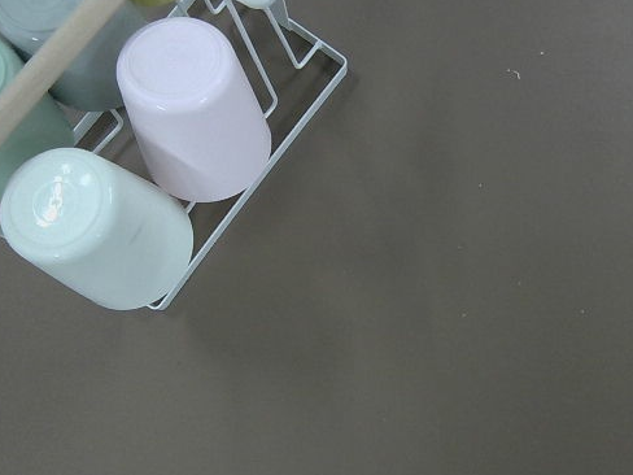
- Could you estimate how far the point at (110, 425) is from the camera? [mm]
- ~425 mm
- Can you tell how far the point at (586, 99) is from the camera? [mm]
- ~444 mm
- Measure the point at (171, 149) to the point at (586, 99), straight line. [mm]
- ~313 mm
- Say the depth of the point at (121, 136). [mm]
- ~458 mm
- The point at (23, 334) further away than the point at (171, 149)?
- yes
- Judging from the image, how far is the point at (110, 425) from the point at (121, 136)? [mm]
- ~206 mm
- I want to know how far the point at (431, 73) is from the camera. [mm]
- ~454 mm
